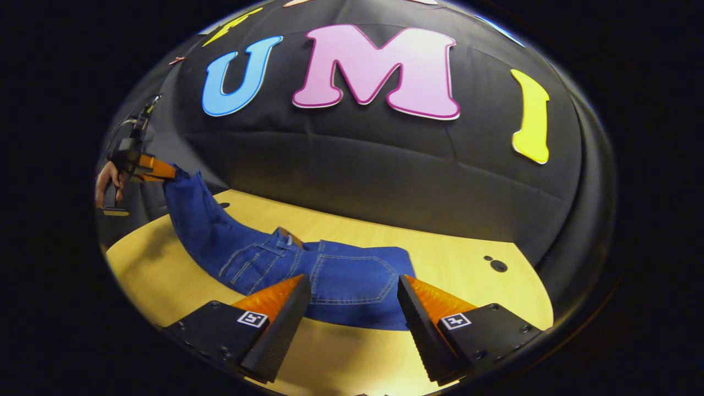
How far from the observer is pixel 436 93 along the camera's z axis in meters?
0.257

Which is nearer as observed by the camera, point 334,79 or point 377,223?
point 334,79

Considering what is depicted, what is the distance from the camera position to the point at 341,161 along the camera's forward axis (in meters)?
0.409

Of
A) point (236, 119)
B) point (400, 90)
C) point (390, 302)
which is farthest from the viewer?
point (236, 119)

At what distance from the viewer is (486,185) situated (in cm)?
32.4

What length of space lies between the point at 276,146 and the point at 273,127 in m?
0.061

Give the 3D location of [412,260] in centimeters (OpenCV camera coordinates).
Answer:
(12.7, 14.0, 34.0)

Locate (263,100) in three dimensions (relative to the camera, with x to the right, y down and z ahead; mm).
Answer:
(-238, -305, 348)

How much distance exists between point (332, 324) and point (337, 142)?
394mm

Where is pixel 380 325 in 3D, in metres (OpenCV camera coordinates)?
(0.035, 0.178, 0.171)

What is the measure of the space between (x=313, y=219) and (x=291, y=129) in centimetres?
28.8

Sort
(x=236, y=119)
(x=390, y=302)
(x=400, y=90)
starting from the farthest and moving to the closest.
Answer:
(x=236, y=119) → (x=400, y=90) → (x=390, y=302)

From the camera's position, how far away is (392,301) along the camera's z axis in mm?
200

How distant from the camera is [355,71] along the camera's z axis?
272mm

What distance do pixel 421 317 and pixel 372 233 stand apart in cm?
37.2

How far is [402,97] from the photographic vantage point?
0.284m

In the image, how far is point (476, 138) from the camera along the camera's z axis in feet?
0.920

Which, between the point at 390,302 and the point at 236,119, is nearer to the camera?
the point at 390,302

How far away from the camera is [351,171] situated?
41.8 centimetres

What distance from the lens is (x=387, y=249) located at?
312mm

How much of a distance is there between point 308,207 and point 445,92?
0.505m

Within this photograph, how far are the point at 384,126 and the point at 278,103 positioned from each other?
0.274m

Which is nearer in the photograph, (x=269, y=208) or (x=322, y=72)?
(x=322, y=72)
